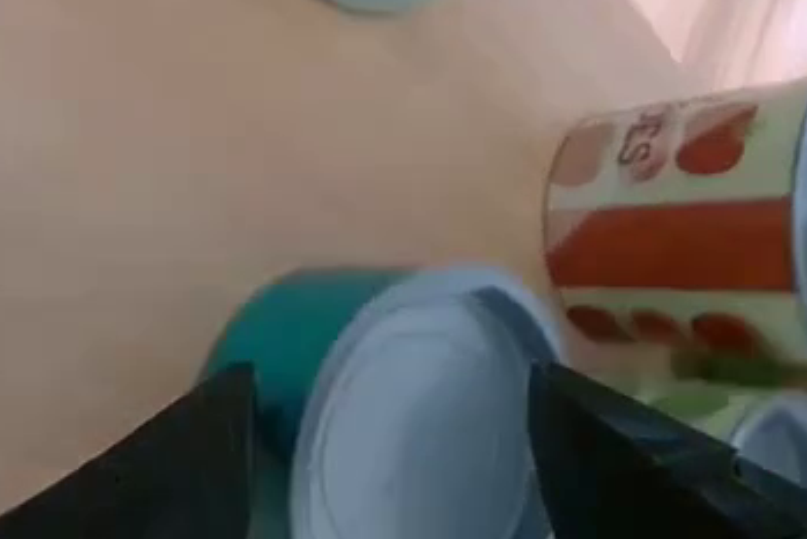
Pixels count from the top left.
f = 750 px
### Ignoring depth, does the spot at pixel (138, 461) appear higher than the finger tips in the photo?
no

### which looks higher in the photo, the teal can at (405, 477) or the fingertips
the fingertips

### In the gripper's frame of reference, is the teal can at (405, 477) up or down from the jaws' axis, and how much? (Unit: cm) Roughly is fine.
2 centimetres down

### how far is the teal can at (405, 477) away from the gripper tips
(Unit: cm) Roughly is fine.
approximately 2 centimetres

